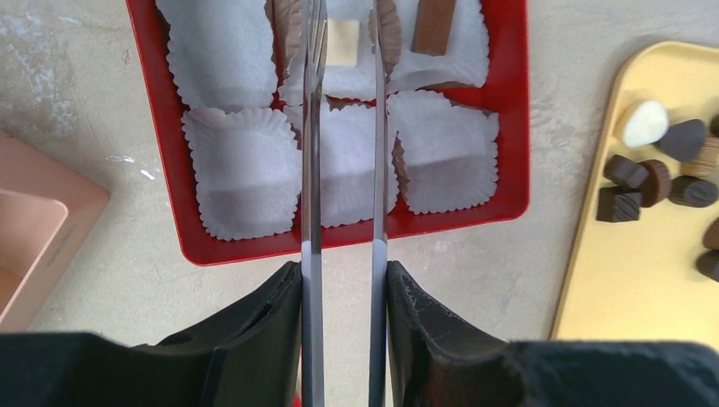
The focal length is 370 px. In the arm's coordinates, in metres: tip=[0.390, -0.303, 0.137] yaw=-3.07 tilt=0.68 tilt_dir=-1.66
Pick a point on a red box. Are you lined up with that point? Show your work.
Red box: at (503, 97)
Going straight down, the gripper lands at: (335, 229)
Offset right in the picture ≈ 0.105 m
Offset up in the picture ≈ 0.080 m
Picture right, in the arm's axes = (cos(yaw), sin(yaw)) = (cos(-3.07), sin(-3.07)) = (-0.997, -0.072)
Picture up, in the arm's axes = (-sin(yaw), cos(yaw)) = (0.072, -0.997)
Move = offset right · picture right + offset up · picture up = 0.105 · (-0.997, -0.072) + 0.080 · (0.072, -0.997) = (-0.099, -0.087) m
New position = tip + move = (0.390, -0.303) + (-0.099, -0.087) = (0.291, -0.390) m
Length of the move = √((-0.099)² + (-0.087)²) = 0.132 m
Lined up (within 0.02 m)? 0.132 ≥ 0.02, so no
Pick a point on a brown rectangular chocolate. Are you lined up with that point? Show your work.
Brown rectangular chocolate: at (435, 42)
Going straight down, the gripper lands at: (335, 229)
Offset right in the picture ≈ 0.065 m
Offset up in the picture ≈ 0.115 m
Picture right, in the arm's axes = (cos(yaw), sin(yaw)) = (cos(-3.07), sin(-3.07)) = (-0.997, -0.072)
Picture up, in the arm's axes = (-sin(yaw), cos(yaw)) = (0.072, -0.997)
Move = offset right · picture right + offset up · picture up = 0.065 · (-0.997, -0.072) + 0.115 · (0.072, -0.997) = (-0.057, -0.119) m
New position = tip + move = (0.390, -0.303) + (-0.057, -0.119) = (0.333, -0.422) m
Length of the move = √((-0.057)² + (-0.119)²) = 0.132 m
Lined up (within 0.02 m)? 0.132 ≥ 0.02, so no
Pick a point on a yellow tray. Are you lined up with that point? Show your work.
Yellow tray: at (638, 296)
Going straight down, the gripper lands at: (335, 229)
Offset right in the picture ≈ 0.262 m
Offset up in the picture ≈ -0.075 m
Picture right, in the arm's axes = (cos(yaw), sin(yaw)) = (cos(-3.07), sin(-3.07)) = (-0.997, -0.072)
Picture up, in the arm's axes = (-sin(yaw), cos(yaw)) = (0.072, -0.997)
Move = offset right · picture right + offset up · picture up = 0.262 · (-0.997, -0.072) + (-0.075) · (0.072, -0.997) = (-0.267, 0.056) m
New position = tip + move = (0.390, -0.303) + (-0.267, 0.056) = (0.123, -0.247) m
Length of the move = √((-0.267)² + 0.056²) = 0.273 m
Lined up (within 0.02 m)? 0.273 ≥ 0.02, so no
